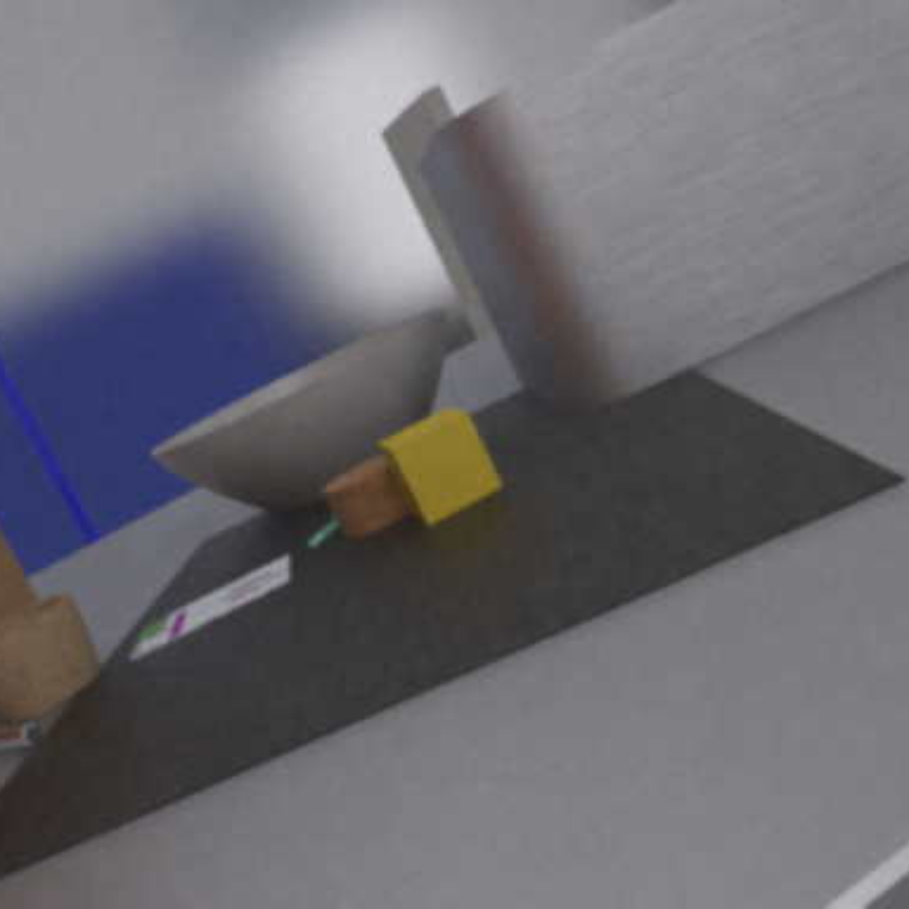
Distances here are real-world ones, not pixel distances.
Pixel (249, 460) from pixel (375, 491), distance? approximately 14.7 centimetres
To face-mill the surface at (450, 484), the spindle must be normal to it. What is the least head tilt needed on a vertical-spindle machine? approximately 90°
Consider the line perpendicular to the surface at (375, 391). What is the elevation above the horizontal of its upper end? approximately 32°
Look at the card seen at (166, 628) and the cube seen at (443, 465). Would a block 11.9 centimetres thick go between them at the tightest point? nope
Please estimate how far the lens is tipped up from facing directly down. approximately 80°
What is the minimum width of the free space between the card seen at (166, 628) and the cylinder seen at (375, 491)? approximately 3.2 centimetres
